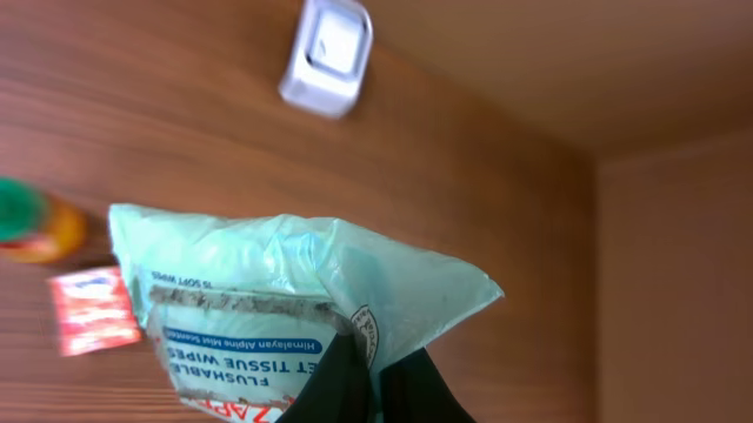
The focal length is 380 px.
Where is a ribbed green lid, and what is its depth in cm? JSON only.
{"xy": [21, 203], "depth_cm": 24.3}
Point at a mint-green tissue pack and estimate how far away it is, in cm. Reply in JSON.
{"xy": [250, 287], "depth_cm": 9.7}
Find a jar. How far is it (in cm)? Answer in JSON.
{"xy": [42, 223], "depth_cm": 27.3}
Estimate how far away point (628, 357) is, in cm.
77.1
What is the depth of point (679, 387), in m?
0.700
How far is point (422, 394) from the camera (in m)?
0.062
